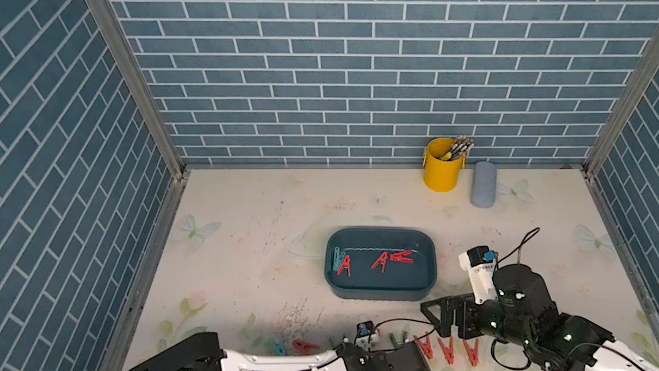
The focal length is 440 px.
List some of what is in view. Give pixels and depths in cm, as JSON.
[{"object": "pens in yellow cup", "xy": [462, 147], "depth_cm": 104.7}, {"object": "yellow pen cup", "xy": [441, 176], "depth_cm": 116.6}, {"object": "grey blue cylinder case", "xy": [484, 174], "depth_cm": 119.1}]
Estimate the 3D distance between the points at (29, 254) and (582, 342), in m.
0.86
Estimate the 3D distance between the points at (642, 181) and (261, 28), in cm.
96.0
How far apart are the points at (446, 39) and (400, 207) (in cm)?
41.9
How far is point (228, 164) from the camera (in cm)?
126.1
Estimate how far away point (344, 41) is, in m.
0.98
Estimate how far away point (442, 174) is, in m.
1.16
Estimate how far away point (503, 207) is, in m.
1.15
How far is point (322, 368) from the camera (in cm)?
54.8
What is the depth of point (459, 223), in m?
1.11
